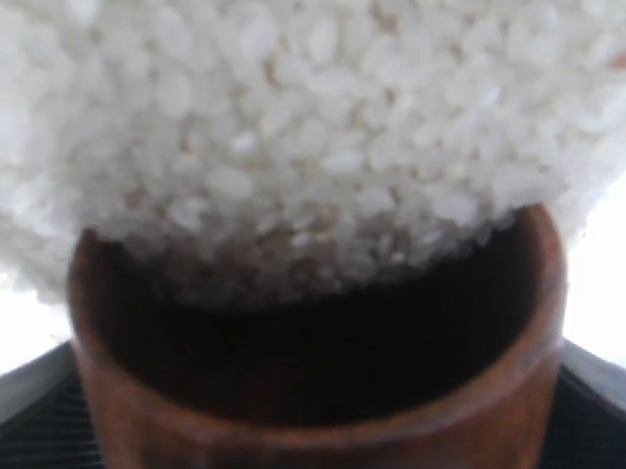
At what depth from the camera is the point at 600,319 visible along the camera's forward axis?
0.326 m

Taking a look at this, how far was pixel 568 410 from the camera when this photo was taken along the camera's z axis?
0.079 m

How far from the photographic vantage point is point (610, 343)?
388 millimetres

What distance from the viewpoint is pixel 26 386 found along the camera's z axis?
0.075 m

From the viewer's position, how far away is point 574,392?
7.7cm
